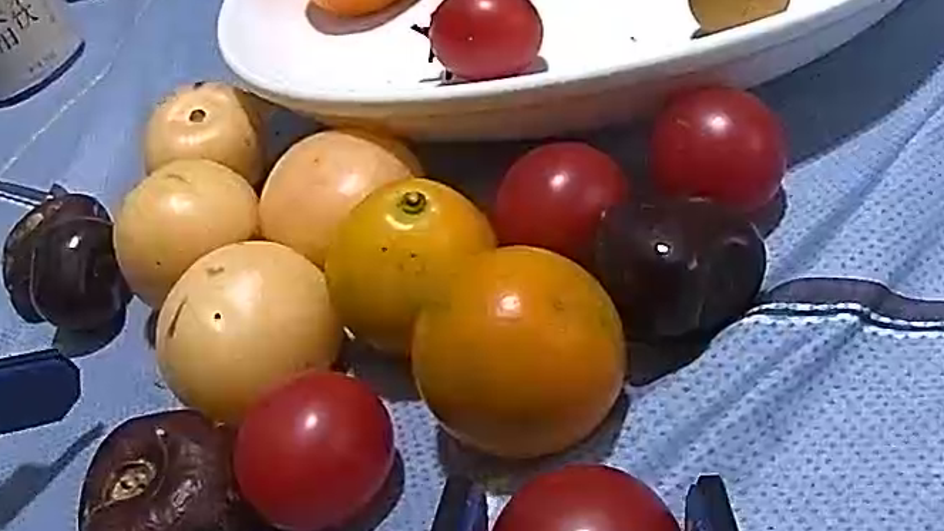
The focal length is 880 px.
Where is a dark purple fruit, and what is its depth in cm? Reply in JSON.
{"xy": [681, 265], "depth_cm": 15.9}
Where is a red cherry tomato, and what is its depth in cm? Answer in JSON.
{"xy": [316, 439], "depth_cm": 14.8}
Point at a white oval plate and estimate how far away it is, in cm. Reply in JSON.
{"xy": [618, 27], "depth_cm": 25.6}
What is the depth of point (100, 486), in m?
0.16
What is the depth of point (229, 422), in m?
0.17
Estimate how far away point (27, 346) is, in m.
0.23
